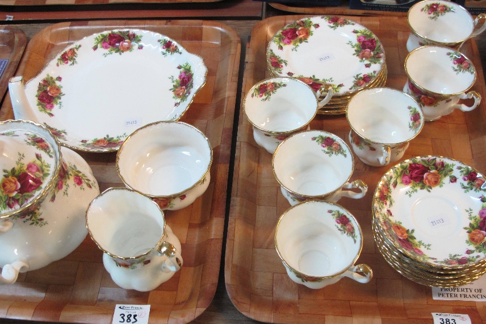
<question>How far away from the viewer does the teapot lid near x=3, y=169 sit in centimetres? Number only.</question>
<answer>66.7</answer>
